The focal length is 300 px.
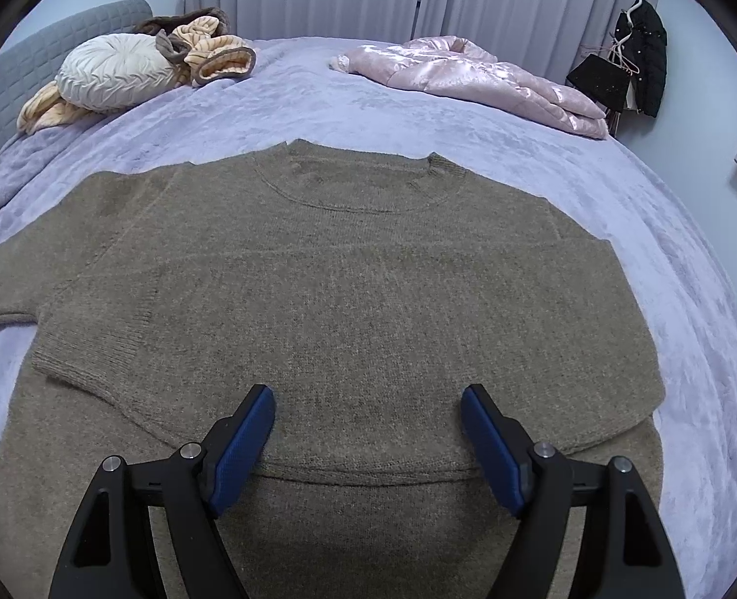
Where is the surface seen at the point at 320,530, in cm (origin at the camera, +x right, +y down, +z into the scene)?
(-1.7, 8.5, 8.6)

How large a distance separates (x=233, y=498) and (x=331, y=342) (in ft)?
0.27

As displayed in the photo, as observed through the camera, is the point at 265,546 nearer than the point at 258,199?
Yes

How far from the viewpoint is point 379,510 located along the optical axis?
9.3 cm

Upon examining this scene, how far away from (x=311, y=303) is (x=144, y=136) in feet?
1.15

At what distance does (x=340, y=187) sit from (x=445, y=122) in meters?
0.21

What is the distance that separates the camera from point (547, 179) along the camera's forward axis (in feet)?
0.89

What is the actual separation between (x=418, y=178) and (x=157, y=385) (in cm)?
23.2

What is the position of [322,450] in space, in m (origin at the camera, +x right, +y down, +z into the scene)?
(-0.017, 0.057, 0.103)

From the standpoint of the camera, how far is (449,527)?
0.293 ft

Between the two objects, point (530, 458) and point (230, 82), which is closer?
point (530, 458)

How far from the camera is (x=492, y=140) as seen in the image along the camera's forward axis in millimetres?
308

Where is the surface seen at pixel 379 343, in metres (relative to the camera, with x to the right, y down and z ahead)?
(0.005, 0.020, 0.139)

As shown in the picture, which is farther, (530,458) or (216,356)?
(216,356)

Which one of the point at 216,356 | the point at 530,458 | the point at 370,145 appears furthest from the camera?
the point at 370,145

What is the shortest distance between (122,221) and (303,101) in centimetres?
28.3

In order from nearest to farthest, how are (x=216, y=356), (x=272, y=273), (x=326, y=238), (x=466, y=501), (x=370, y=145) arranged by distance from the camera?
(x=466, y=501) < (x=216, y=356) < (x=272, y=273) < (x=326, y=238) < (x=370, y=145)

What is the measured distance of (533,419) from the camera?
11.3 centimetres

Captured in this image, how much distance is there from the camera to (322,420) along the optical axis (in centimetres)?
11.3

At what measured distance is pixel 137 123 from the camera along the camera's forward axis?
1.147ft

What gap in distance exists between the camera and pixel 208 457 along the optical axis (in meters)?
0.07

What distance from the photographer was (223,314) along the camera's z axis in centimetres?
14.1

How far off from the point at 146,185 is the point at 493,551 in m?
0.35
